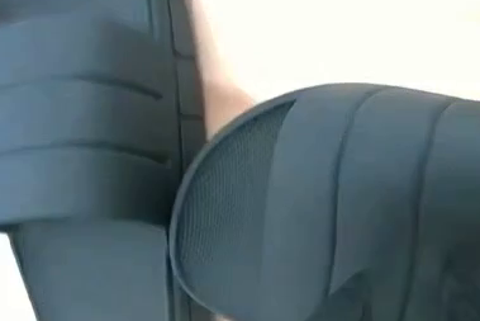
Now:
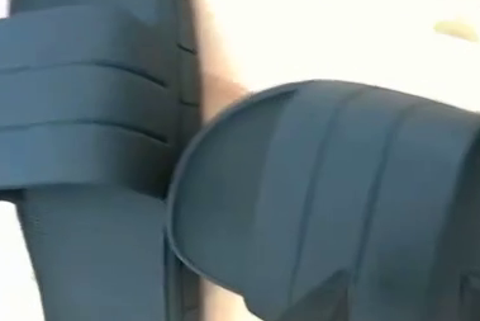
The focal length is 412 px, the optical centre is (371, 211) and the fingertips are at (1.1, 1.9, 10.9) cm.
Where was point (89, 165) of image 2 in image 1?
[83, 195]
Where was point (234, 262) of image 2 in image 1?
[246, 295]
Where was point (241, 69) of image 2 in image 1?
[243, 75]
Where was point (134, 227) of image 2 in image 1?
[135, 260]
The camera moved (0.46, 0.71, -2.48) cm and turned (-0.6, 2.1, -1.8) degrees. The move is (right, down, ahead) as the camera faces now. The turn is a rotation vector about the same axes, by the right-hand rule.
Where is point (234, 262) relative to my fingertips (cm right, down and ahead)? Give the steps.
Match in image 1: (246, 295)
Lens distortion: small
Without the rotation = (246, 295) rotated by (0.6, -2.1, 1.8) degrees = (227, 287)
Parallax in y = 287 - 262 = 25 px
Pixels from centre = 287 - 211 = 76 px
Depth = (focal length × move down - pixels from centre × move ahead) / parallax = (412 × 0.71 - 76 × (-2.48)) / 25 = (292.52 - (-188.48)) / 25 = 481 / 25 = 19.2 cm
Right of the camera = (x - centre x) × depth / focal length = (234 - 371) × 19.2 / 412 = -6.4 cm
Down from the camera = (y - centre y) × depth / focal length = (262 - 211) × 19.2 / 412 = 2.4 cm
From the fingertips = (right, down, depth) - fingertips = (-6.4, 2.4, 19.2) - (1.1, 1.9, 10.9) = (-7.5, 0.5, 8.3) cm
Would closing now pinch that exact spot? no
